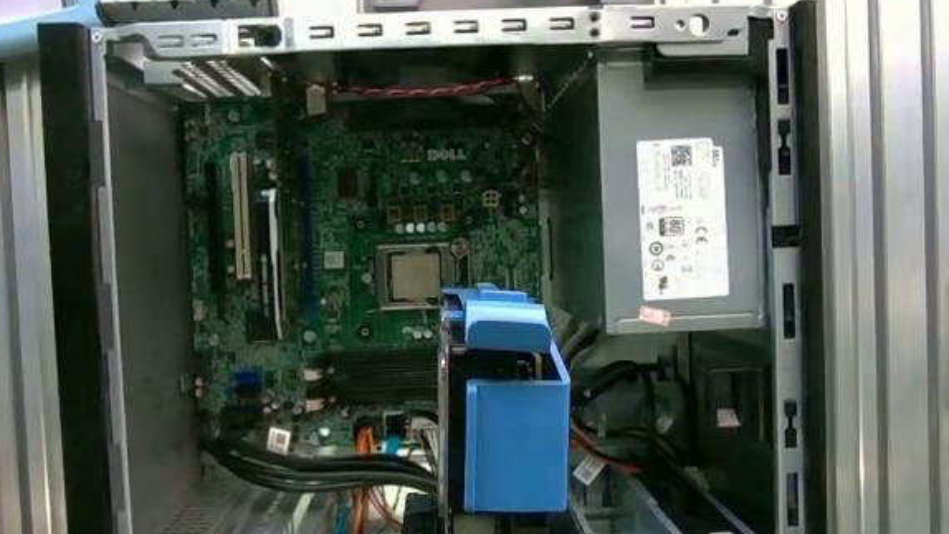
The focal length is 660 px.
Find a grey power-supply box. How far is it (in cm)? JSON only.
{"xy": [675, 212], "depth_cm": 31.8}
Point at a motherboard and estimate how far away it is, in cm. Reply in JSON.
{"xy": [394, 247], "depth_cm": 45.1}
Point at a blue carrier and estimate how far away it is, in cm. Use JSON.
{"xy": [510, 429], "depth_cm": 12.2}
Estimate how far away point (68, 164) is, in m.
0.29
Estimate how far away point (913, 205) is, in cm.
47.9
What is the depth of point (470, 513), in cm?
12.7
